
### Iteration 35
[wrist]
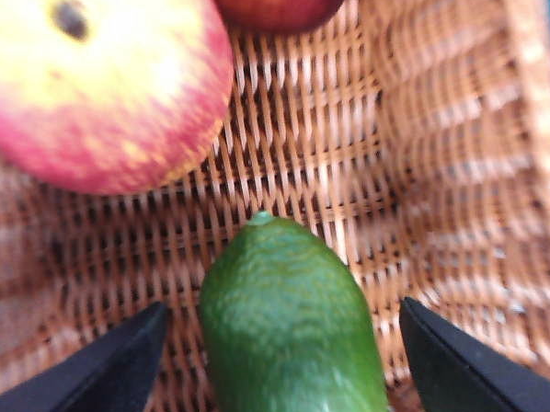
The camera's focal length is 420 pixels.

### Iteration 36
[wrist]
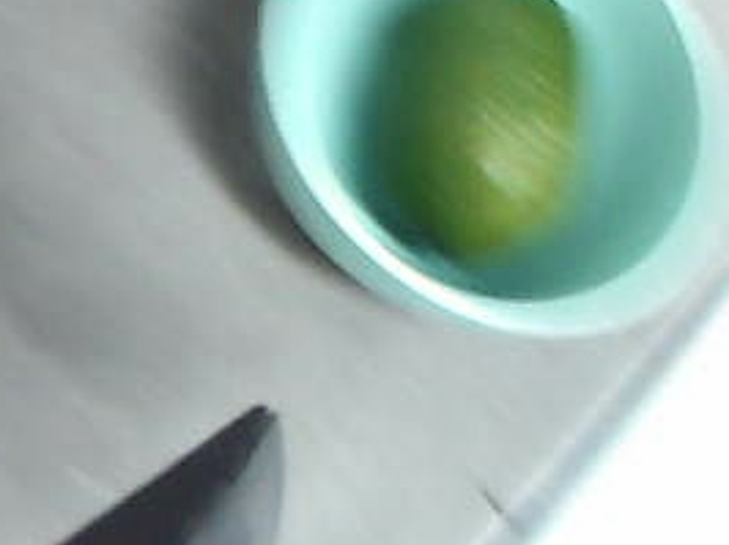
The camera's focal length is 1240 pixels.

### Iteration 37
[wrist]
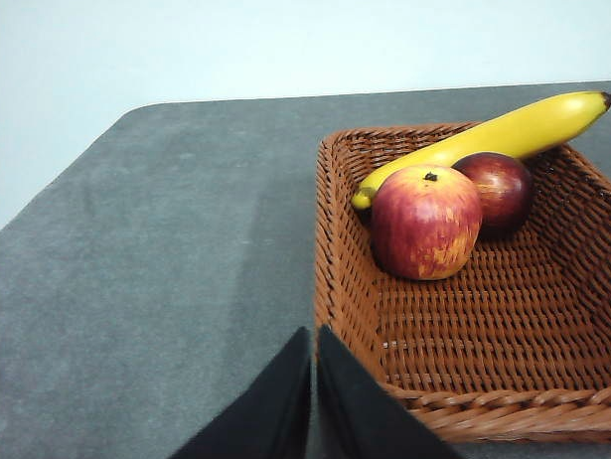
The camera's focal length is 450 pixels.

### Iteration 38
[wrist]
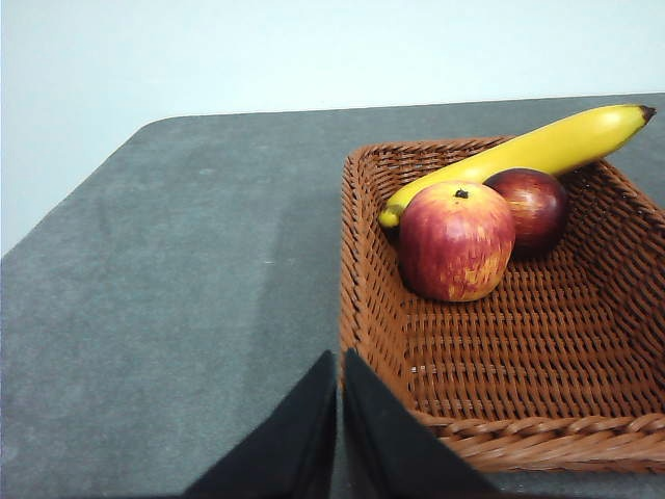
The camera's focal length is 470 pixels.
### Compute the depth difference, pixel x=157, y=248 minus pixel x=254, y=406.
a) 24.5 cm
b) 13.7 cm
b

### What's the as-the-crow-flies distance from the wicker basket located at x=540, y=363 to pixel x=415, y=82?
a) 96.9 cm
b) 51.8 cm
b

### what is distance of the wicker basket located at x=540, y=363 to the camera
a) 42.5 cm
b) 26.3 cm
b

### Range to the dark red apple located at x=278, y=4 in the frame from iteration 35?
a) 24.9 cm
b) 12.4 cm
b

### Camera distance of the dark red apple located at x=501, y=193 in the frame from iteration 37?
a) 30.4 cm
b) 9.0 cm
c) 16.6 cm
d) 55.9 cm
a

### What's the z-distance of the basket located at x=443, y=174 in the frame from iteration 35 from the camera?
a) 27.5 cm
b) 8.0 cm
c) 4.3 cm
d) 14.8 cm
d

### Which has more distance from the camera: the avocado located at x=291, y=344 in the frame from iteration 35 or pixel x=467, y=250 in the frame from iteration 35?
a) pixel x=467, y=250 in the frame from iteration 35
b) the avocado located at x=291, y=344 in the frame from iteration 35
a

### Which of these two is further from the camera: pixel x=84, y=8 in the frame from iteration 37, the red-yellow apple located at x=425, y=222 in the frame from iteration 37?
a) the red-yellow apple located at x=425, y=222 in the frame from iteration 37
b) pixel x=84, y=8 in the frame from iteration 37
b

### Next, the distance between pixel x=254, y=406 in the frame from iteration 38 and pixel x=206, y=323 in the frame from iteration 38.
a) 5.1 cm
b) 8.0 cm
b

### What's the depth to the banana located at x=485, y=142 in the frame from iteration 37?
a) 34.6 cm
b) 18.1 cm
a

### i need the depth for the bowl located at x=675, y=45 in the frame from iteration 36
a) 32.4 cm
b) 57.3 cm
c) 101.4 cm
a

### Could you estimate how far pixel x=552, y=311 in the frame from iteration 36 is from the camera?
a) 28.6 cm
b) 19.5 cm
a

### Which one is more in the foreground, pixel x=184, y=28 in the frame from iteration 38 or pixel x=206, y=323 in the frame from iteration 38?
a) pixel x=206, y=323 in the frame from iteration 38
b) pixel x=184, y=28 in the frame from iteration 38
a

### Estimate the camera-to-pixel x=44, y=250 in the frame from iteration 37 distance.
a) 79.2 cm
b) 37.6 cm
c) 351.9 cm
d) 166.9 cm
b

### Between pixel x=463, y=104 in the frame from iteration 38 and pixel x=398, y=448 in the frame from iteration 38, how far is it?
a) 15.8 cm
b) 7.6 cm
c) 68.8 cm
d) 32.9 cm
c

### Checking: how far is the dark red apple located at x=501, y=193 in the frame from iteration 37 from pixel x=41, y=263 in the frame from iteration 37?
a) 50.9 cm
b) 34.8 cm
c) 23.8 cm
b

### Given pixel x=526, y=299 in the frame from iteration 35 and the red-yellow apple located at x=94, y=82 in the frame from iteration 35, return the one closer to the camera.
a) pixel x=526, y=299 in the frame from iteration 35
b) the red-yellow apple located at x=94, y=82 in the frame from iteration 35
b

